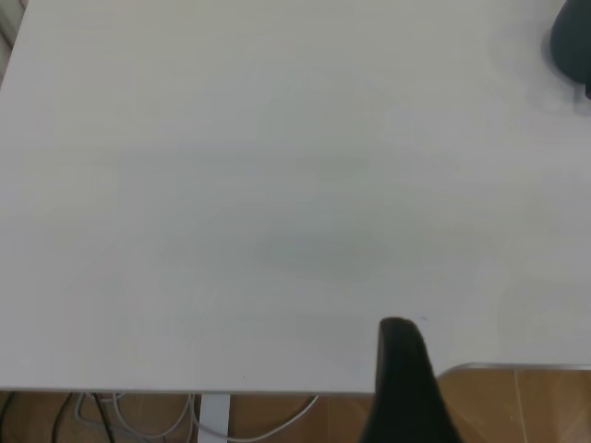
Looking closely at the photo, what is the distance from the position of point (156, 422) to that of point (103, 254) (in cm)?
86.2

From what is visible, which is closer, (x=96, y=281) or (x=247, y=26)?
(x=96, y=281)

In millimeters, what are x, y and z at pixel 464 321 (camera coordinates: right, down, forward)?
(134, 77, 467)

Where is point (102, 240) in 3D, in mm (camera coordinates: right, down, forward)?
(-178, 11, 507)

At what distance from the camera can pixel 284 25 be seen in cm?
60.8

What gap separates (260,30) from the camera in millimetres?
606

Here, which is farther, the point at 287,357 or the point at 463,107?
the point at 463,107

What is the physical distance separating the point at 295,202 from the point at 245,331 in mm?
127

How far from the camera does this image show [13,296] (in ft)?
1.597

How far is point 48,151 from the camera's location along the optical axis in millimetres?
548

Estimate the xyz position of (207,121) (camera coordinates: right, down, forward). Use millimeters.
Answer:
(-93, -106, 559)

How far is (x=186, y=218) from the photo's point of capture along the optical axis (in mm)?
514

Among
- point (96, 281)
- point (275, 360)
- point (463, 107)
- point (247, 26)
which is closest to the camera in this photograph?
point (275, 360)

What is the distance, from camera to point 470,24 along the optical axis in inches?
23.69

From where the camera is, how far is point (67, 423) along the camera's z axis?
1.255m

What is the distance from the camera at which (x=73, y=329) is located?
473 millimetres

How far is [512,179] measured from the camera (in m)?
0.522

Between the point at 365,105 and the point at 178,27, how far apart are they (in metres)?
0.222

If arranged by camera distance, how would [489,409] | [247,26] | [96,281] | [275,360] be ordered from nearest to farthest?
[275,360] → [96,281] → [247,26] → [489,409]

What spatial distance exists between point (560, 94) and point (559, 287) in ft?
0.666

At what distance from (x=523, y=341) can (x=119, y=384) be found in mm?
324

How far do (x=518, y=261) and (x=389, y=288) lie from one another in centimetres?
11.4
